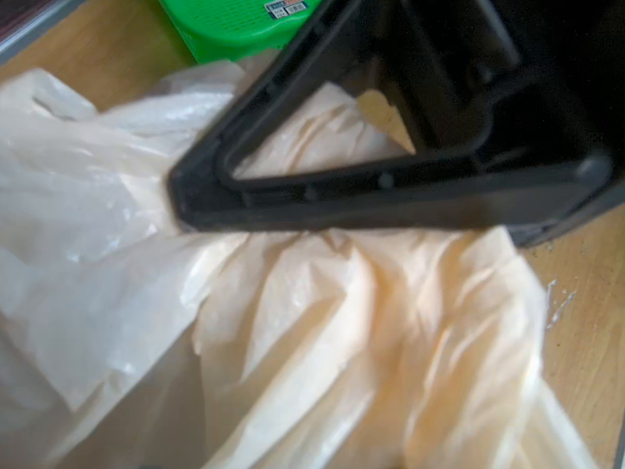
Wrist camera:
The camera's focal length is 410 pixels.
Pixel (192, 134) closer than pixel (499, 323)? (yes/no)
No.
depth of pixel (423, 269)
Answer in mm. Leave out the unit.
84
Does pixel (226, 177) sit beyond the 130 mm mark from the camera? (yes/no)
No.
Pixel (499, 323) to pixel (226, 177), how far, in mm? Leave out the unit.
60
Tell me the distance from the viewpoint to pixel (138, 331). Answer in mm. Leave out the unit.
81
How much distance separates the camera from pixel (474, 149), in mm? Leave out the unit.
81
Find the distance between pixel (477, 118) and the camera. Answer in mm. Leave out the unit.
84
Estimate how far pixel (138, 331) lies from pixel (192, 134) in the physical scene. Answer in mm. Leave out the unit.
46
